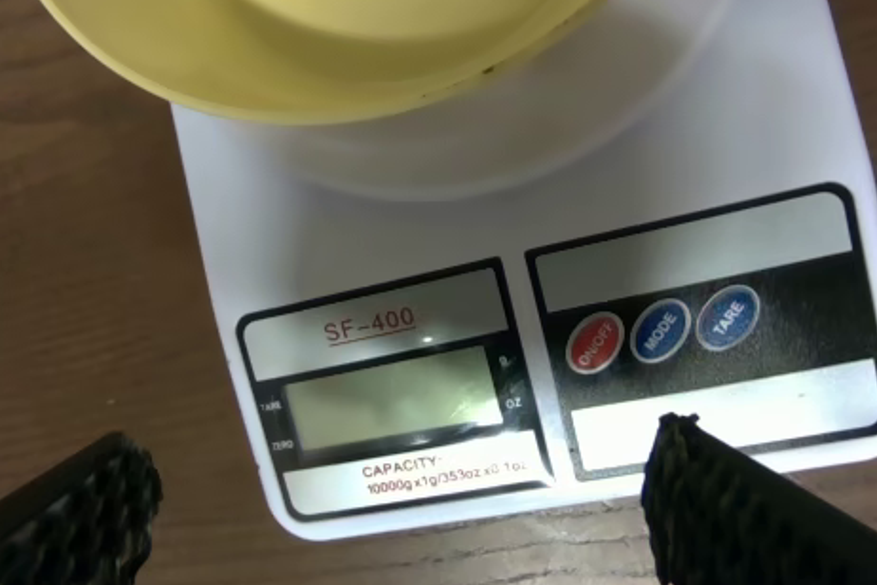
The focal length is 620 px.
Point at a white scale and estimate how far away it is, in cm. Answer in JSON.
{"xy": [699, 156], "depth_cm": 13.3}
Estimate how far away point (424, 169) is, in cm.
14.0
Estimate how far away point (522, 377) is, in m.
0.144
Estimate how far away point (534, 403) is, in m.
0.145
